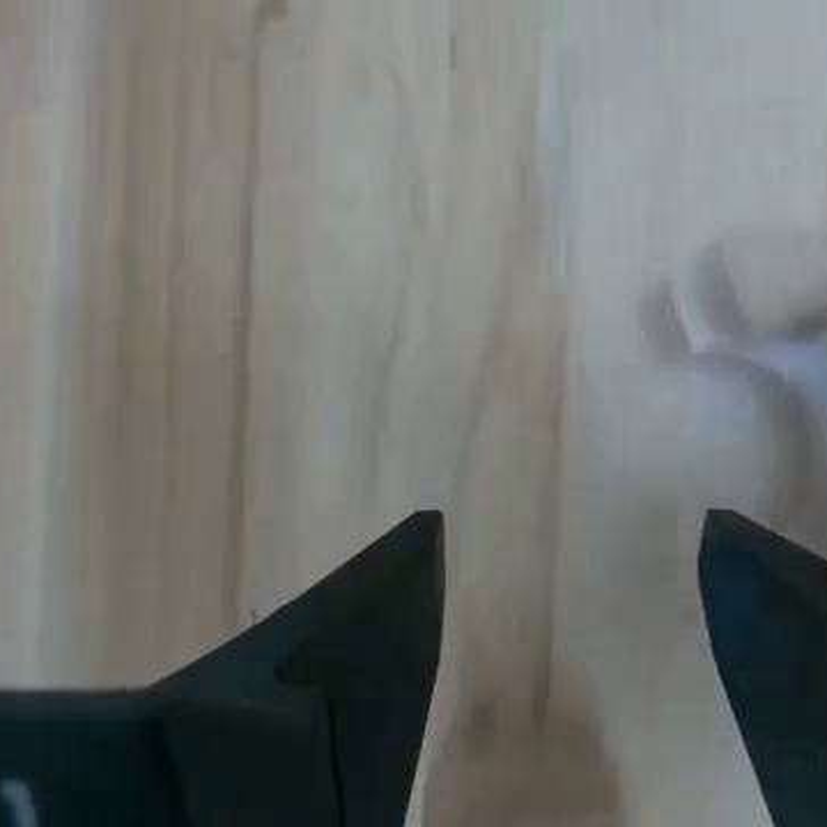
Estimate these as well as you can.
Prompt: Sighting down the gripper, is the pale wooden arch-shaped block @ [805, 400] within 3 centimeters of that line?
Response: no

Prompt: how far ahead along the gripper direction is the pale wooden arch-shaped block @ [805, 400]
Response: 3.3 centimeters

